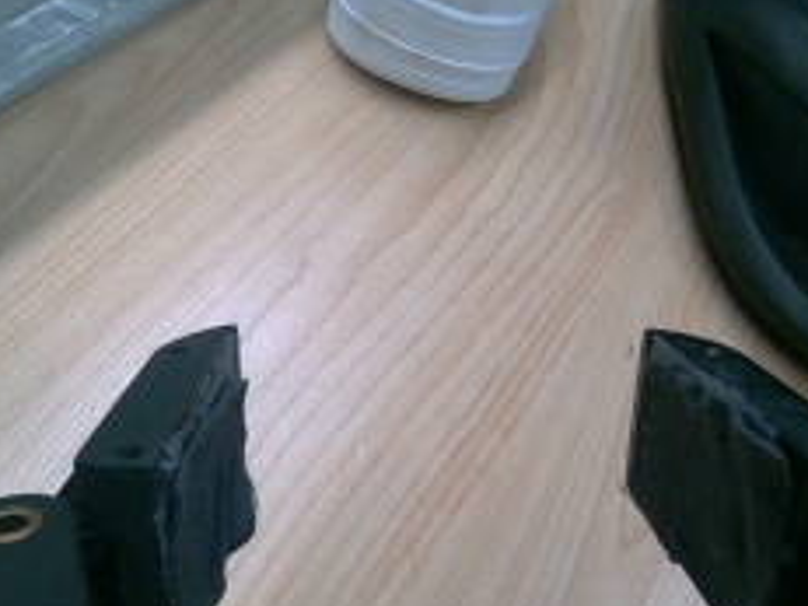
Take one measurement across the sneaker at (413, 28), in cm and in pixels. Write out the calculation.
Physical size: about 7.8 cm
Opposite edges: (330, 28), (540, 28)
Size in pixels = 540 - 330 = 210 px
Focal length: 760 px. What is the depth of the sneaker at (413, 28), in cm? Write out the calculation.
Depth = focal length * physical size / size in pixels = 760 * 7.8 / 210 = 28.2 cm
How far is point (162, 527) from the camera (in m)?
0.07
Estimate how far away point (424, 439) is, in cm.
22.3
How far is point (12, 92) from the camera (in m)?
0.24
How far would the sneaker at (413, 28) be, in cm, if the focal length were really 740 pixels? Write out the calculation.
Depth = focal length * physical size / size in pixels = 740 * 7.8 / 210 = 27.5 cm
